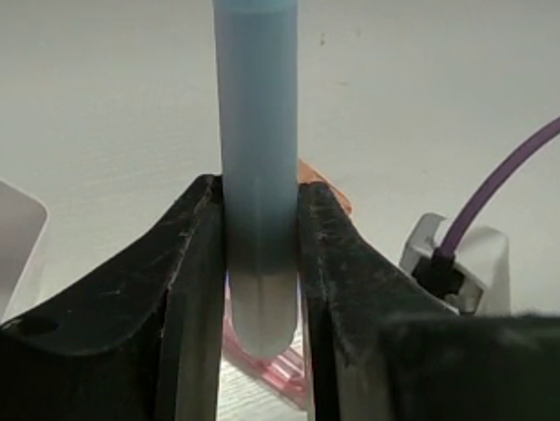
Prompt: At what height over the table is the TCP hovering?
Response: around 306 millimeters

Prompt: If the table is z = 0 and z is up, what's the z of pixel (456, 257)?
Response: around 170 millimeters

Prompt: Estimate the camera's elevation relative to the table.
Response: around 425 millimeters

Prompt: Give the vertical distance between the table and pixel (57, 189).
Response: around 0 millimeters

